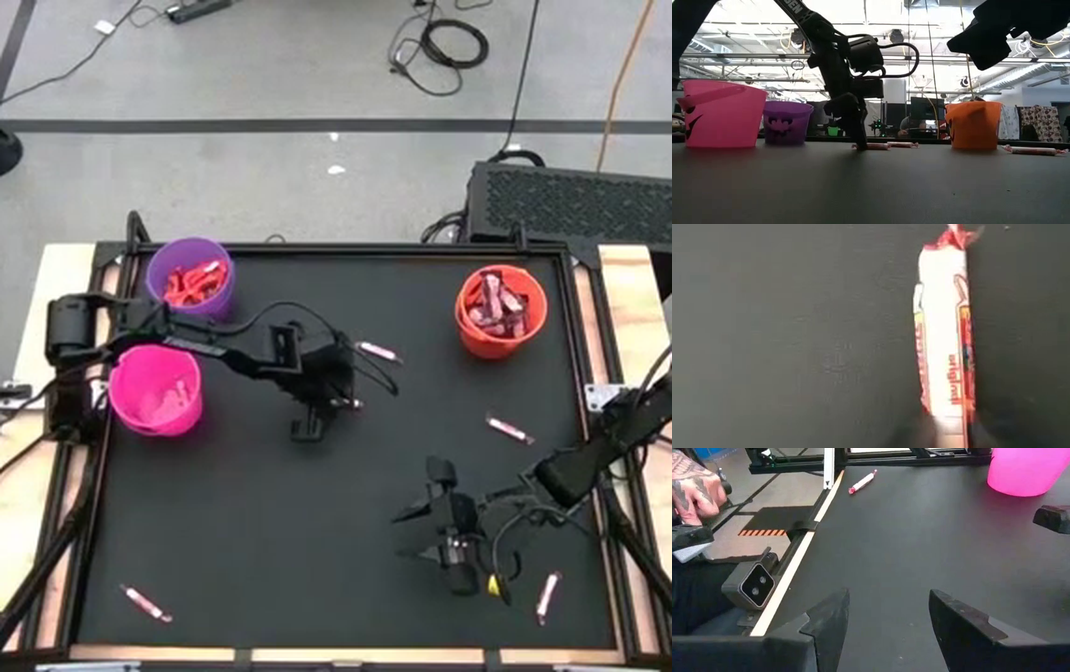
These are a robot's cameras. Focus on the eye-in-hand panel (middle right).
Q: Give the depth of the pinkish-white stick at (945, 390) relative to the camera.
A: 0.095m
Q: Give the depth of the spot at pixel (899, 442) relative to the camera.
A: 0.082m
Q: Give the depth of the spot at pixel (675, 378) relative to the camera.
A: 0.112m
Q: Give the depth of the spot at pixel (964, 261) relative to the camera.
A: 0.102m
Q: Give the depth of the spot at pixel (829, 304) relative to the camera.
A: 0.109m
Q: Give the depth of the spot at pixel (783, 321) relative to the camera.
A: 0.110m
